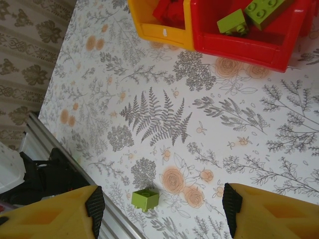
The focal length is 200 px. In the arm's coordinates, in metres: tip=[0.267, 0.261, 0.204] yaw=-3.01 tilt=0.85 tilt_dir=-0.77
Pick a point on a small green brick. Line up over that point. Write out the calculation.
Small green brick: at (145, 198)
Going straight down, the gripper lands at: (248, 169)
Gap right in the picture: about -0.144 m
Gap up in the picture: about -0.043 m
Picture right, in the arm's axes = (cos(yaw), sin(yaw)) = (cos(-3.01), sin(-3.01)) = (-0.991, -0.131)
Picture up, in the arm's axes = (-sin(yaw), cos(yaw)) = (0.131, -0.991)
Move = gap right * picture right + gap up * picture up = -0.144 * (-0.991, -0.131) + (-0.043) * (0.131, -0.991) = (0.137, 0.061) m
Goal = tip + move = (0.267, 0.261) + (0.137, 0.061) = (0.404, 0.322) m
Distance to move = sqrt(0.137^2 + 0.061^2) = 0.150 m
Lined up already (within 0.02 m)? 0.150 >= 0.02, so no
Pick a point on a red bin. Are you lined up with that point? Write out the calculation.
Red bin: at (239, 47)
Going straight down, the gripper lands at: (248, 169)
Gap right in the picture: about 0.013 m (measured parallel to the ground, though from here the point appears left of the landing spot)
Gap up in the picture: about 0.144 m
Picture right, in the arm's axes = (cos(yaw), sin(yaw)) = (cos(-3.01), sin(-3.01)) = (-0.991, -0.131)
Picture up, in the arm's axes = (-sin(yaw), cos(yaw)) = (0.131, -0.991)
Move = gap right * picture right + gap up * picture up = 0.013 * (-0.991, -0.131) + 0.144 * (0.131, -0.991) = (0.006, -0.144) m
Goal = tip + move = (0.267, 0.261) + (0.006, -0.144) = (0.273, 0.117) m
Distance to move = sqrt(0.006^2 + (-0.144)^2) = 0.144 m
Lined up (within 0.02 m)? 0.144 >= 0.02, so no
